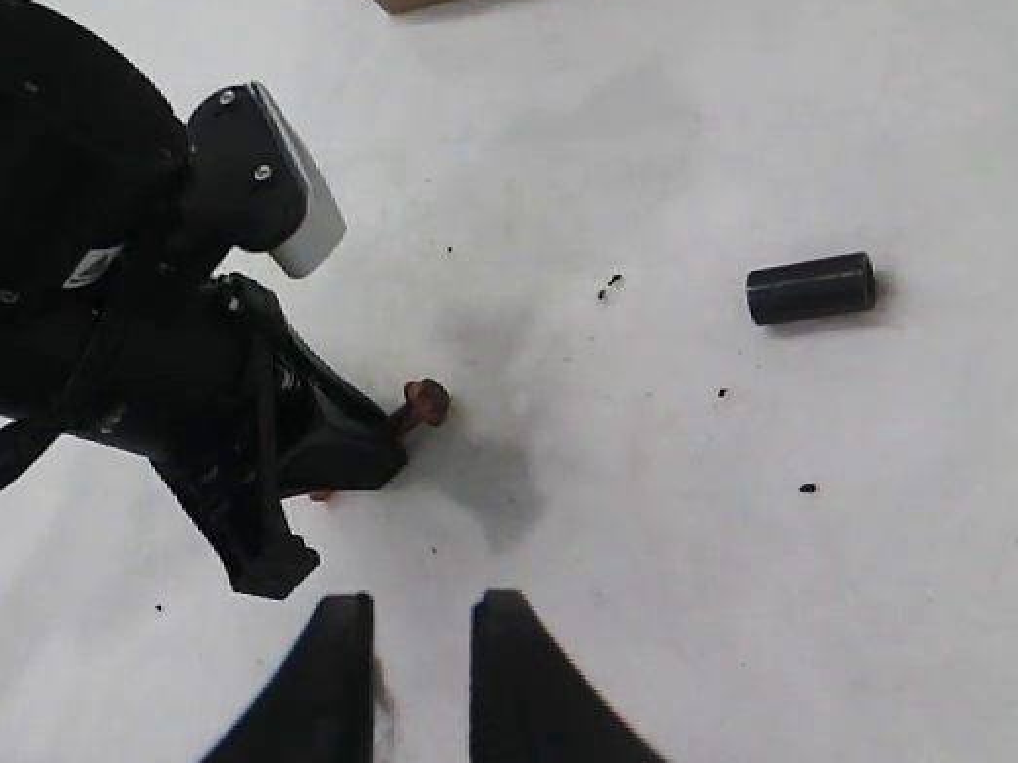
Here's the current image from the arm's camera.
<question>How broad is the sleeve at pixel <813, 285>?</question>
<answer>About 1.7 centimetres.</answer>
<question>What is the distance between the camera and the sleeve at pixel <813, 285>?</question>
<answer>The camera is 29.5 centimetres from the sleeve at pixel <813, 285>.</answer>
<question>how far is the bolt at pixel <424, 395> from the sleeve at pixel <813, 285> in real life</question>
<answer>It comes to 14.2 centimetres.</answer>
